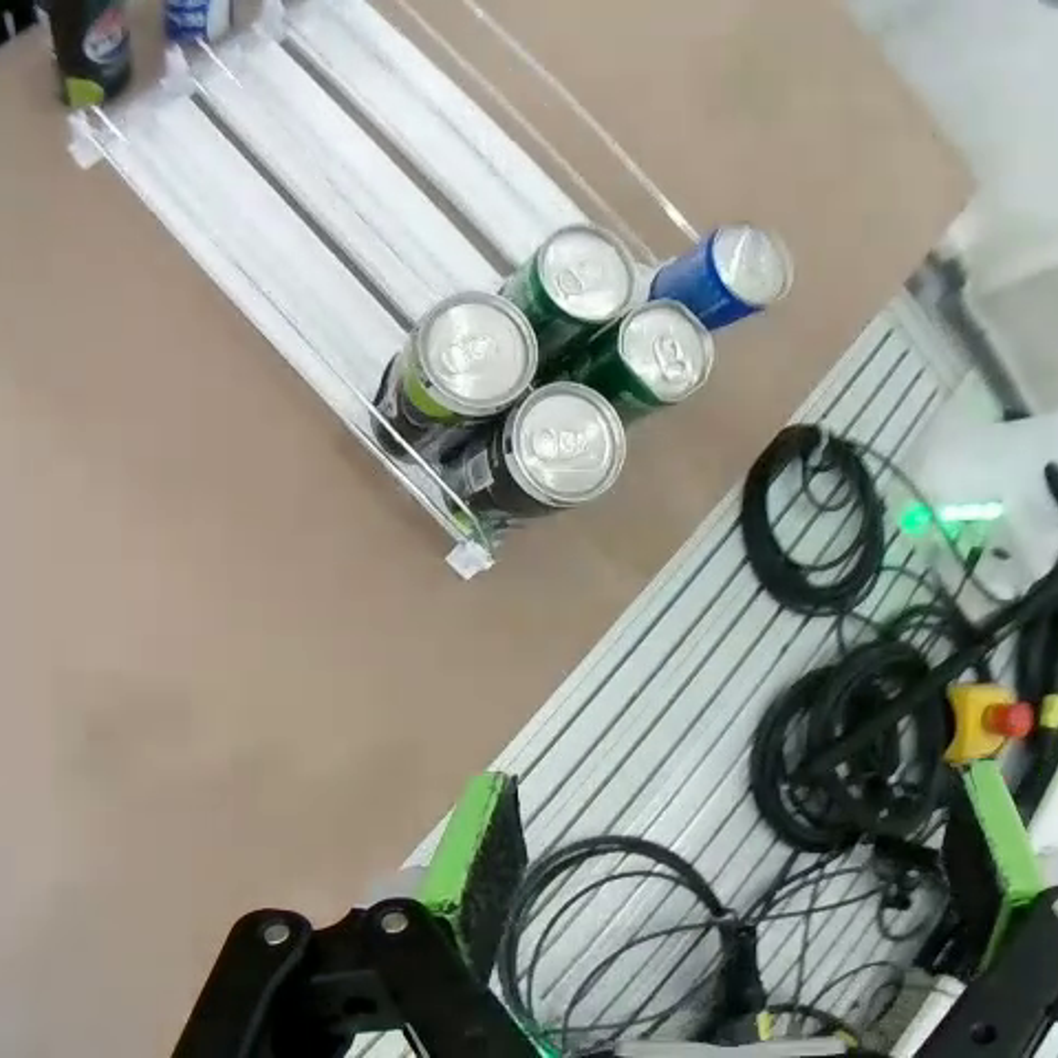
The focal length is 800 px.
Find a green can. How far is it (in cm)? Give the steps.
Pixel: (574, 285)
Edges: (534, 256), (597, 327)
Size in the image = √((597 − 534)² + (327 − 256)²) = 95 px
Real size ≈ 4.5 cm
Depth = focal length × real size ÷ size in the image = 800 × 4.5 ÷ 95 = 37.9 cm
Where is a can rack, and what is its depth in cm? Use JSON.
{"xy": [265, 144], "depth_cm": 42.8}
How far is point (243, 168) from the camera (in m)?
0.42
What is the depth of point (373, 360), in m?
0.45
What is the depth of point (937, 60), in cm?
159.6
